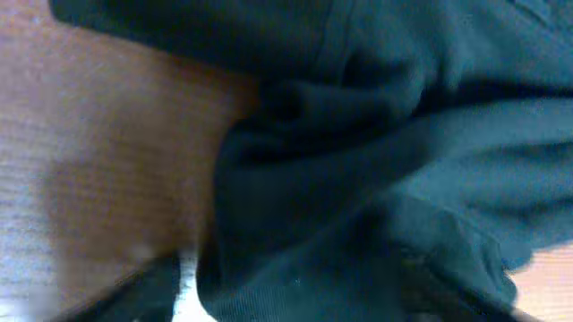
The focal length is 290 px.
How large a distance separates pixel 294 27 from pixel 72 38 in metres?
0.064

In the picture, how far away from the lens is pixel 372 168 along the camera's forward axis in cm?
10.8

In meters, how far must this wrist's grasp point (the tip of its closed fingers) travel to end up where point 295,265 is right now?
0.013

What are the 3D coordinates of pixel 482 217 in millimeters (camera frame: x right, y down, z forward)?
(101, 29, 150)

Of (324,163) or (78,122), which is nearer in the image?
(78,122)

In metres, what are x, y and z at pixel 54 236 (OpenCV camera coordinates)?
(-0.067, 0.021, 0.082)

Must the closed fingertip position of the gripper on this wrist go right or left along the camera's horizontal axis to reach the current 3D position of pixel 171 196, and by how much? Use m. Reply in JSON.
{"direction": "left", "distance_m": 0.037}

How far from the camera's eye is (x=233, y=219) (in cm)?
9.7

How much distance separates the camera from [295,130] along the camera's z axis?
10.0 cm

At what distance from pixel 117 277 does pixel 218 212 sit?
36mm

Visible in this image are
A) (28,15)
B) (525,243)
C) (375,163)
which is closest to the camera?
(28,15)

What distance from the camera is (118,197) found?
8.7cm

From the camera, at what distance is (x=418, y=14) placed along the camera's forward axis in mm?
119

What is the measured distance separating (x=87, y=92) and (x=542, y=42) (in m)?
0.203

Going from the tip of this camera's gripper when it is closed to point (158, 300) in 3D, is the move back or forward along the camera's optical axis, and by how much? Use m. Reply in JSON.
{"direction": "back", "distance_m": 0.021}

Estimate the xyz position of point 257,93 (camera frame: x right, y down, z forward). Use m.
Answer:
(-0.010, -0.023, 0.099)

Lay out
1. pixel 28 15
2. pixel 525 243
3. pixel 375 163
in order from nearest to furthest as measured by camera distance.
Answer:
pixel 28 15
pixel 375 163
pixel 525 243

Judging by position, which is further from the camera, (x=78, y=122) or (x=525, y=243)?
(x=525, y=243)

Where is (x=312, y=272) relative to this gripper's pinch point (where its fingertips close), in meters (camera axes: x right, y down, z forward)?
(0.010, 0.009, 0.016)

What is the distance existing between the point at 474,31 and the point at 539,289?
178mm

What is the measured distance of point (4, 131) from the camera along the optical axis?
7.5 cm

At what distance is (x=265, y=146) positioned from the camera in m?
0.098

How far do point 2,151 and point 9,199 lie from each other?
0.013 metres

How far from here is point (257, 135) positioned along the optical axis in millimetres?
97

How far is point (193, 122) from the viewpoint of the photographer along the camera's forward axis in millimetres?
94

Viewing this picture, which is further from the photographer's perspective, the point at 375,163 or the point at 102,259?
the point at 375,163

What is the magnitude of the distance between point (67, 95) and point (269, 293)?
0.089 m
